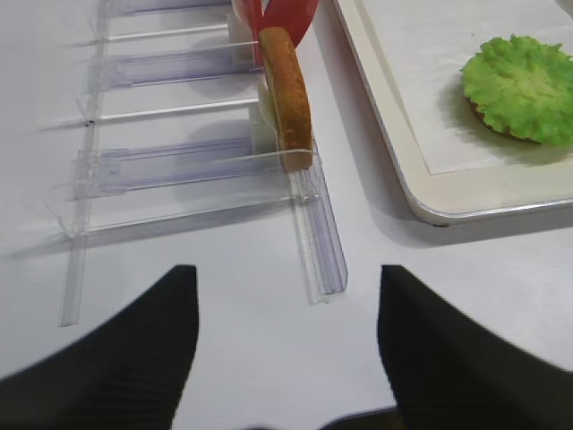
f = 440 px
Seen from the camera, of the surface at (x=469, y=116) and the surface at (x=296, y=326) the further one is the surface at (x=469, y=116).
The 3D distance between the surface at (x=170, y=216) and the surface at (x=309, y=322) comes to 12.8 centimetres.
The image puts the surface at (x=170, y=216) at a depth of 32.7 centimetres.
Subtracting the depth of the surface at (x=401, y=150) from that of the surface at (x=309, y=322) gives -4.4 centimetres.
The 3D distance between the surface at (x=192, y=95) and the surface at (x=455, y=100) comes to 22.8 centimetres.
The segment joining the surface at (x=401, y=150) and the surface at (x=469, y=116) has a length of 7.9 centimetres.
